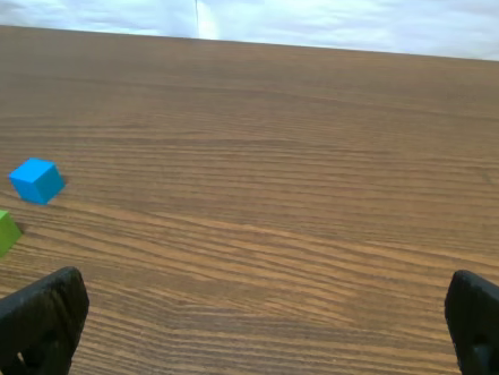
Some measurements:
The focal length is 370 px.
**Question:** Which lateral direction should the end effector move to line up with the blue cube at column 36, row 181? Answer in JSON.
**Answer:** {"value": "left"}

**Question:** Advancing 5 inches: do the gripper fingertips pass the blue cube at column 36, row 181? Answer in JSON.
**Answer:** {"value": false}

